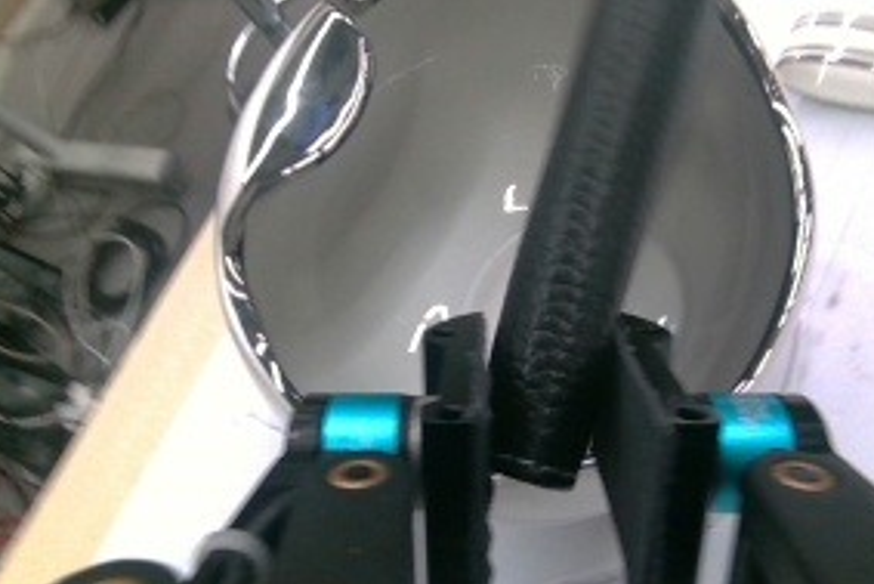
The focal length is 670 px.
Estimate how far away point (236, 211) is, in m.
0.13
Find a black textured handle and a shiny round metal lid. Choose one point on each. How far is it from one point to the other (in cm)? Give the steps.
Black textured handle: pixel (591, 227), depth ~ 10.6 cm
Shiny round metal lid: pixel (399, 193), depth ~ 19.2 cm
Difference across the image ~ 4.9 cm
Depth difference = 19.2 - 10.6 = 8.6 cm
Straight-line distance = sqrt(difference across the image**2 + depth difference**2) = sqrt(4.9**2 + 8.6**2) = 9.9 cm
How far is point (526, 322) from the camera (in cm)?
10.8
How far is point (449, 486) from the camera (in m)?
0.08
